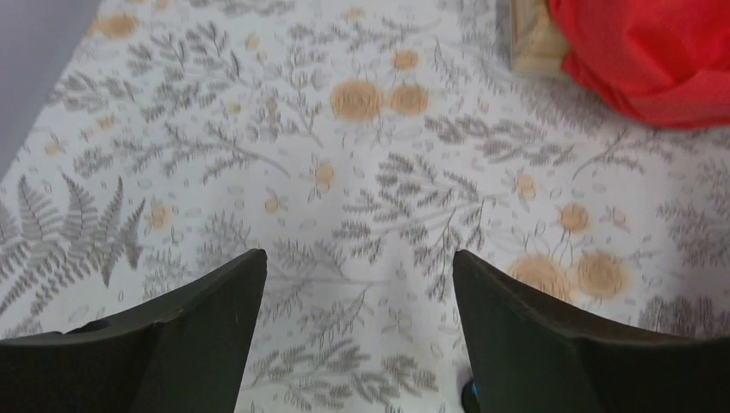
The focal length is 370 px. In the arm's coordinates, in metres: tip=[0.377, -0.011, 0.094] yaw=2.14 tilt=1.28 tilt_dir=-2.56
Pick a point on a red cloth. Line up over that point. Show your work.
Red cloth: at (647, 58)
Going straight down, the gripper lands at: (363, 296)
Error right in the picture ≈ 0.160 m
Error up in the picture ≈ 0.121 m
Picture right, in the arm's axes = (cos(yaw), sin(yaw)) = (cos(2.14), sin(2.14)) = (-0.539, 0.842)
Picture up, in the arm's axes = (-sin(yaw), cos(yaw)) = (-0.842, -0.539)
Move = error right · picture right + error up · picture up = 0.160 · (-0.539, 0.842) + 0.121 · (-0.842, -0.539) = (-0.188, 0.070) m
Goal = tip + move = (0.377, -0.011) + (-0.188, 0.070) = (0.189, 0.059) m
Length of the move = √((-0.188)² + 0.070²) = 0.201 m
Lined up to begin with (within 0.02 m)? 0.201 ≥ 0.02, so no
